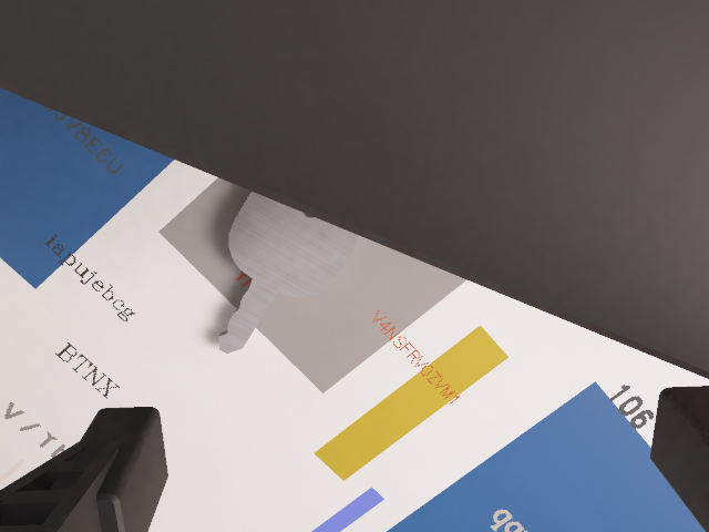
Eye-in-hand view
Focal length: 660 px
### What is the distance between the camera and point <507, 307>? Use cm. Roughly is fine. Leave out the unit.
15

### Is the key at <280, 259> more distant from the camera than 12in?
no

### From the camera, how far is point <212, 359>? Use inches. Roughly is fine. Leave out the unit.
6

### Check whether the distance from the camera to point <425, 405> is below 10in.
yes

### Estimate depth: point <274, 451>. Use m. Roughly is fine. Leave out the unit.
0.17

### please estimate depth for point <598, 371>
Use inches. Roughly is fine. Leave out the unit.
6

